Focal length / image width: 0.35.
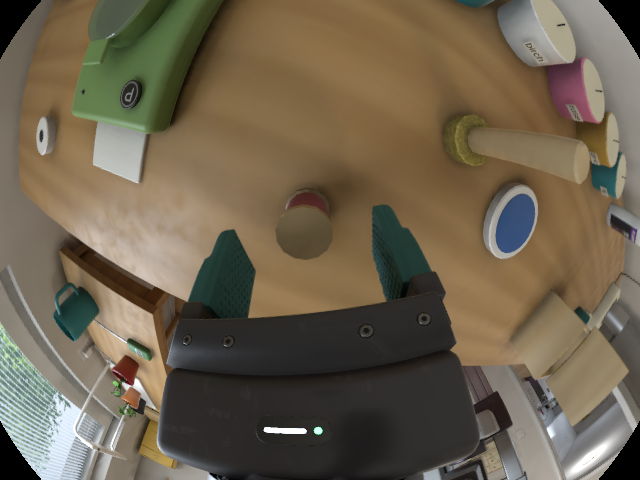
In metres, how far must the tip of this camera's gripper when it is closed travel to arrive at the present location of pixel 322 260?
0.056

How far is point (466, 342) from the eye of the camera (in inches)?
9.92

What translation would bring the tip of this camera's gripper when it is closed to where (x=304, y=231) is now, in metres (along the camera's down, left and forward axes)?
(-0.006, 0.001, -0.011)

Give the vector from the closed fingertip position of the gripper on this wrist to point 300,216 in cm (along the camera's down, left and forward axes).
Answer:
(-1.4, 0.3, -1.5)

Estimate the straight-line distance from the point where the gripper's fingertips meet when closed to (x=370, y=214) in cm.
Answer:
6.2

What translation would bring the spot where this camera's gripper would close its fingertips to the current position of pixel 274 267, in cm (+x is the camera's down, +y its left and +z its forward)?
(2.3, 3.1, 5.6)

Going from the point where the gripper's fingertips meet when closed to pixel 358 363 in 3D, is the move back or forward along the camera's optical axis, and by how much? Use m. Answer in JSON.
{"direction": "back", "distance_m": 0.079}

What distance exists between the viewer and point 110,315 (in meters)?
0.378

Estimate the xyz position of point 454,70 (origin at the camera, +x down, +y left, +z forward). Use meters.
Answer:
(-0.131, -0.104, 0.113)

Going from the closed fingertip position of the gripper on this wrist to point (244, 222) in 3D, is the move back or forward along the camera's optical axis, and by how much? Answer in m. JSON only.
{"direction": "forward", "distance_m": 0.037}

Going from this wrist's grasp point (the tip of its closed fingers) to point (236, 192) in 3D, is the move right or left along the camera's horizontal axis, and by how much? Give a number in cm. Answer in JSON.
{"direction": "left", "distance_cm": 5.6}

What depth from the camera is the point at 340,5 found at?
94 millimetres

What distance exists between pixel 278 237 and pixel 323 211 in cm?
3.0

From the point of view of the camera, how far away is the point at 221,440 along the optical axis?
3.7 cm

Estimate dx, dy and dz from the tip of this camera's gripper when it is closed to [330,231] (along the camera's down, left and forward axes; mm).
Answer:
(-6, -13, -11)

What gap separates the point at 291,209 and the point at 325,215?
1.8 centimetres

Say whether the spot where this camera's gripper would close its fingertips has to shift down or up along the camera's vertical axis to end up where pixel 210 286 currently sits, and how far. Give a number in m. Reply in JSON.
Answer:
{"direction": "down", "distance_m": 0.020}

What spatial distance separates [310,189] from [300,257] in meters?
0.053

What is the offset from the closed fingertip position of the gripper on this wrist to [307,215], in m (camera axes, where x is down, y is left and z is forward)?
(-0.014, -0.001, -0.015)

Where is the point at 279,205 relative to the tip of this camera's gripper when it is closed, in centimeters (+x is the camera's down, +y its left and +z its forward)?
(-2.7, 2.3, 3.2)
